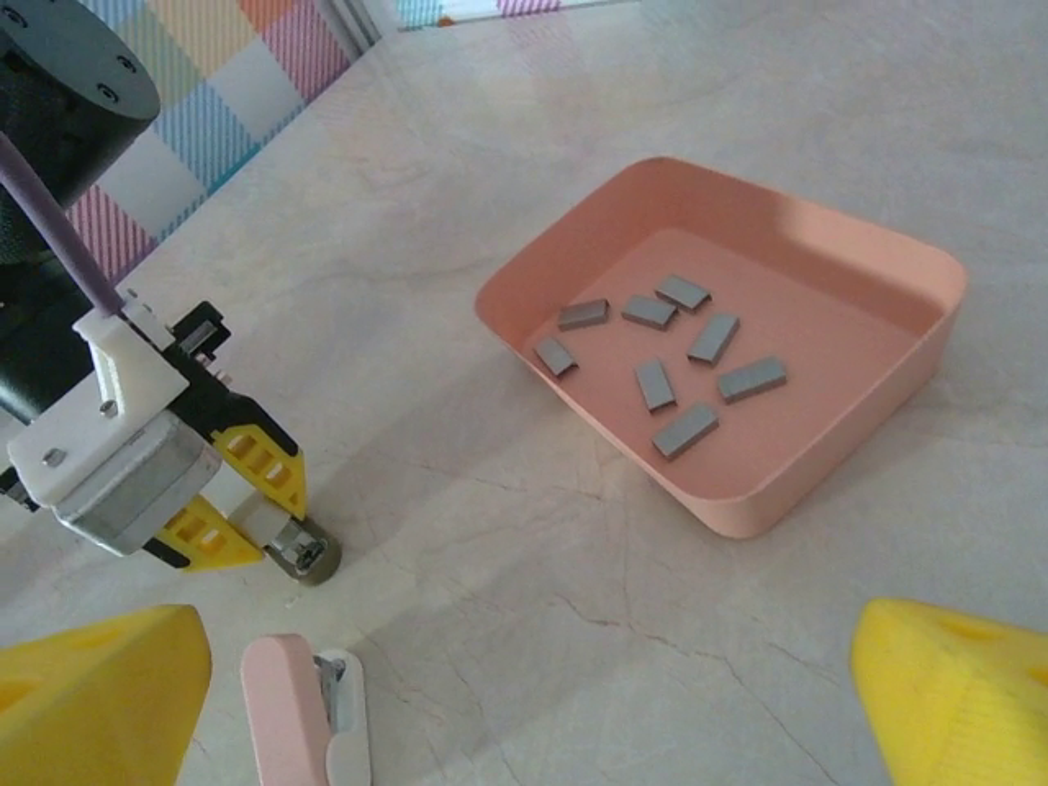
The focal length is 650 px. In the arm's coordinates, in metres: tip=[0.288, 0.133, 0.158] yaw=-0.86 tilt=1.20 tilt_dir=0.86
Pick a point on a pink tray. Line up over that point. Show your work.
Pink tray: at (893, 264)
Where the gripper would land: below the picture
Gap right in the picture: about 0.111 m
Gap up in the picture: about 0.166 m
Picture right, in the arm's axes = (cos(yaw), sin(yaw)) = (cos(-0.86), sin(-0.86)) = (0.652, -0.758)
Picture up, in the arm's axes = (-sin(yaw), cos(yaw)) = (0.758, 0.652)
Move = gap right * picture right + gap up * picture up = 0.111 * (0.652, -0.758) + 0.166 * (0.758, 0.652) = (0.198, 0.024) m
New position = tip + move = (0.288, 0.133) + (0.198, 0.024) = (0.486, 0.157) m
Distance to move = sqrt(0.198^2 + 0.024^2) = 0.199 m
Lined up before moving (within 0.02 m)? 0.199 >= 0.02, so no
